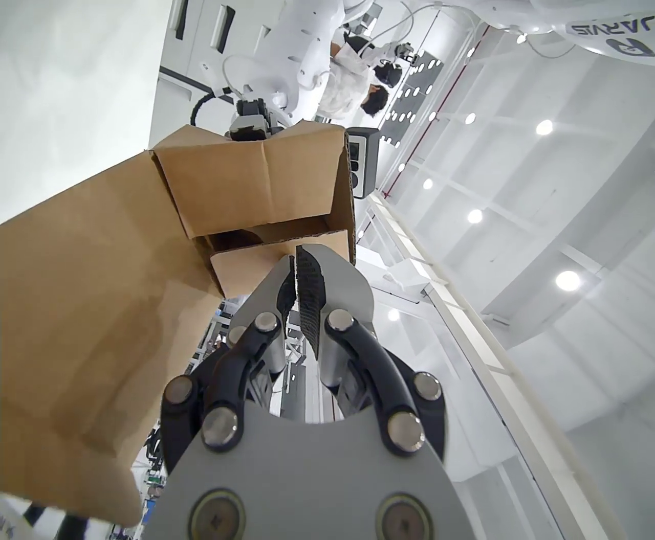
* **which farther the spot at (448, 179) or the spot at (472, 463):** the spot at (448, 179)
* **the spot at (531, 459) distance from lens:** 8.0 ft
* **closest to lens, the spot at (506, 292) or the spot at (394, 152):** the spot at (506, 292)
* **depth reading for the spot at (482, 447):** 10.9 ft
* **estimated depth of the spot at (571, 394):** 10.3 ft
